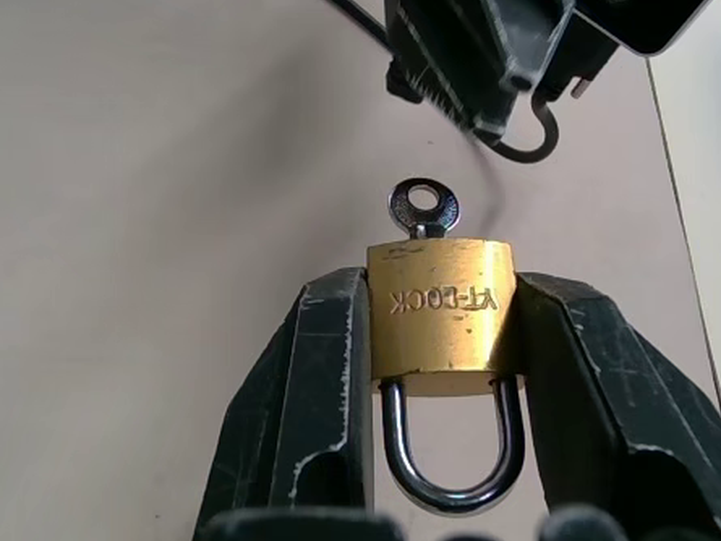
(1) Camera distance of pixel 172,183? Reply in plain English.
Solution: The camera is separated from pixel 172,183 by 8.4 in.
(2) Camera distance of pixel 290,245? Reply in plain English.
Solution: The camera is separated from pixel 290,245 by 8.8 in.
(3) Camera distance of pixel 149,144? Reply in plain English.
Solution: The camera is separated from pixel 149,144 by 8.5 in.
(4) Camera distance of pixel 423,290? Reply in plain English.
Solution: The camera is separated from pixel 423,290 by 3.8 in.
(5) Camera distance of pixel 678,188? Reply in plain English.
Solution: The camera is separated from pixel 678,188 by 14.0 in.
